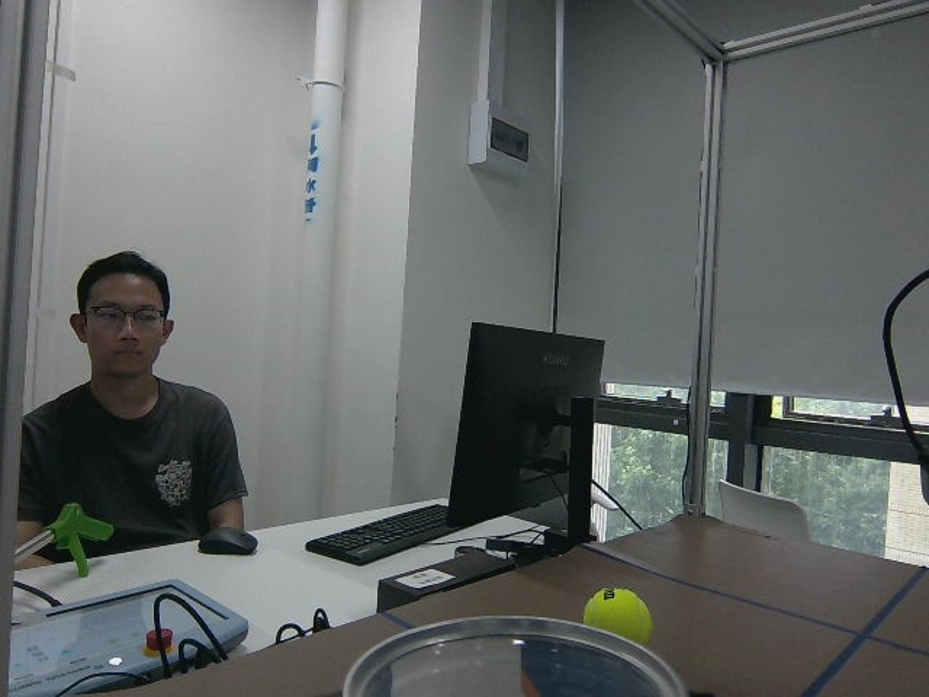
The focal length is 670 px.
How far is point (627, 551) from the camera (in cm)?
105.2
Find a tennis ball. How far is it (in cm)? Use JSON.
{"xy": [617, 610], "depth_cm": 67.4}
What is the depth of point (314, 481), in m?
2.565
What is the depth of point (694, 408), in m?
1.303
